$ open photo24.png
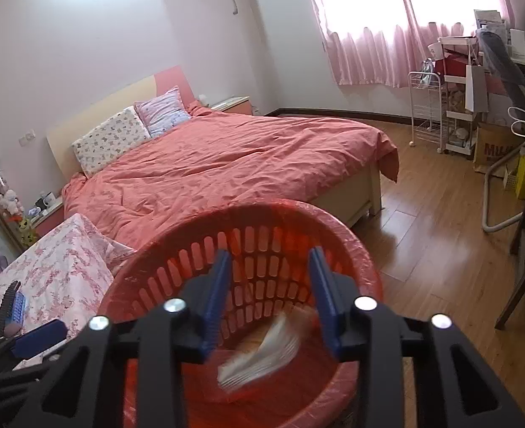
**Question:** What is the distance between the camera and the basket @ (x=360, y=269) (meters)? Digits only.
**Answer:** 0.19

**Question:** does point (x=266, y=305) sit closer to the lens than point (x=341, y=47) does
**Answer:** Yes

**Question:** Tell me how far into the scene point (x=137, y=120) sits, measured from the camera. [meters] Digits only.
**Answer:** 1.99

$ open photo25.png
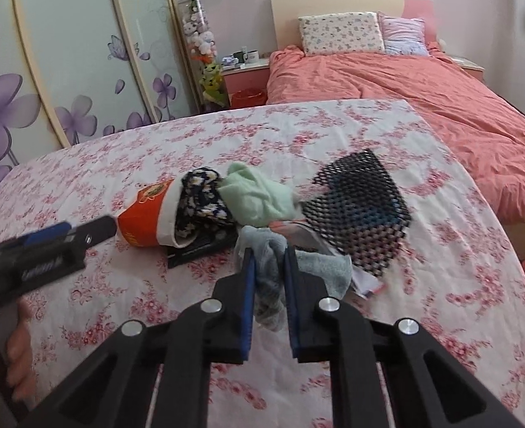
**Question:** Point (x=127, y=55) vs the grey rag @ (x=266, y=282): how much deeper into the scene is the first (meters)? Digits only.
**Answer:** 1.21

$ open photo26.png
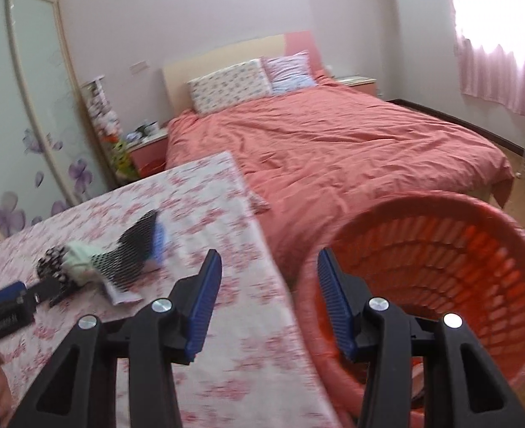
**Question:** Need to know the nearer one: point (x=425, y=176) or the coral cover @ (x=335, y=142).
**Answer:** point (x=425, y=176)

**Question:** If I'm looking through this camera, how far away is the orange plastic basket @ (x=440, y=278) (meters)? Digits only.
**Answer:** 0.32

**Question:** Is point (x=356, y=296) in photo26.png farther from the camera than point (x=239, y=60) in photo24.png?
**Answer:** No

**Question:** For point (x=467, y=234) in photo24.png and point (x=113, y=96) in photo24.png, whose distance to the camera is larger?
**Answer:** point (x=113, y=96) in photo24.png

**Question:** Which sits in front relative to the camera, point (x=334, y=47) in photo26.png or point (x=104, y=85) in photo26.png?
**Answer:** point (x=104, y=85) in photo26.png

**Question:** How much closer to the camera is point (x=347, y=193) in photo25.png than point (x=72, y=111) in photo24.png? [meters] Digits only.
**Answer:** 1.57

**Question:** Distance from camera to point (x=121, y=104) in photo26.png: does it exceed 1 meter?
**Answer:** Yes

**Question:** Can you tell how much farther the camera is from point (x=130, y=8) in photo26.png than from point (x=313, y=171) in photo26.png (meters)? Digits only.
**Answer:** 0.71

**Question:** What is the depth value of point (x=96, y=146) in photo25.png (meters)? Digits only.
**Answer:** 0.46

